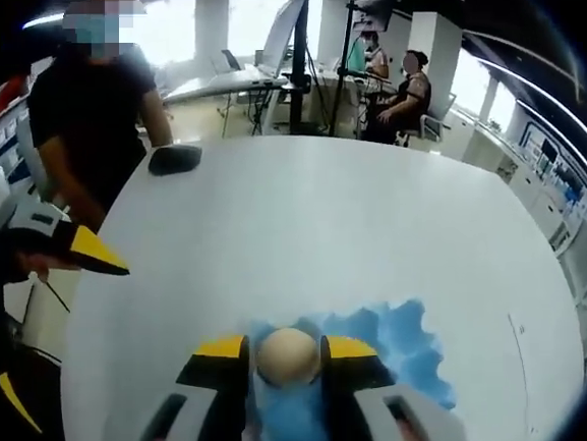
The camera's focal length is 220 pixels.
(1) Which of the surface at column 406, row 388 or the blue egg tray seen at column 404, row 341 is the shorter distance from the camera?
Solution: the surface at column 406, row 388
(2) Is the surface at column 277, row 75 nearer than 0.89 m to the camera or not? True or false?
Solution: true
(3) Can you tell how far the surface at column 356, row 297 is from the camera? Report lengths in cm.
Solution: 18.8 cm
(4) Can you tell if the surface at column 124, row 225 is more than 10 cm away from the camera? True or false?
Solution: true
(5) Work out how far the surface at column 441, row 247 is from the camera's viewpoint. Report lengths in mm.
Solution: 245 mm
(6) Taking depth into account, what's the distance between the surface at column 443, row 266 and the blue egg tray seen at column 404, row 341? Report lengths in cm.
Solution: 14.0 cm
